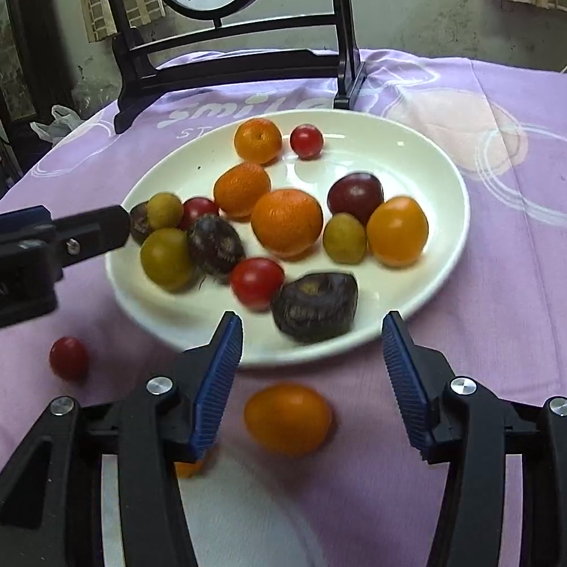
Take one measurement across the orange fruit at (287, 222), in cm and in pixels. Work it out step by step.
True span ≈ 4.3 cm
Endpoints: (255, 205), (317, 238)
Span in the image = √((317 − 255)² + (238 − 205)²) = 70 px
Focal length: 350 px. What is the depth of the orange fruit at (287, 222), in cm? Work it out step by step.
Depth = focal length × true span / span in the image = 350 × 4.3 / 70 = 21.5 cm
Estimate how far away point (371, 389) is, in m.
0.16
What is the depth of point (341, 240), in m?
0.20
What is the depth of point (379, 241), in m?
0.20
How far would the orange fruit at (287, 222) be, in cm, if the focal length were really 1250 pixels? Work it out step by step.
Depth = focal length × true span / span in the image = 1250 × 4.3 / 70 = 76.8 cm
